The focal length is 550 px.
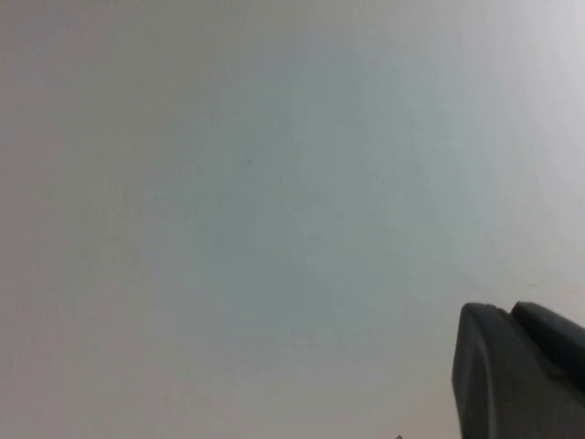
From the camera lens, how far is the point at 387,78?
0.36 metres

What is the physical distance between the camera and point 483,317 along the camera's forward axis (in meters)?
0.10

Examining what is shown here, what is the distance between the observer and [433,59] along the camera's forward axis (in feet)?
1.21

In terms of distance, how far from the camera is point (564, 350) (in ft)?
0.29

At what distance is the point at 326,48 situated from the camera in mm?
356

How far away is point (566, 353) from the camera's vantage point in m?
0.09

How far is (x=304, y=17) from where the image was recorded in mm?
357
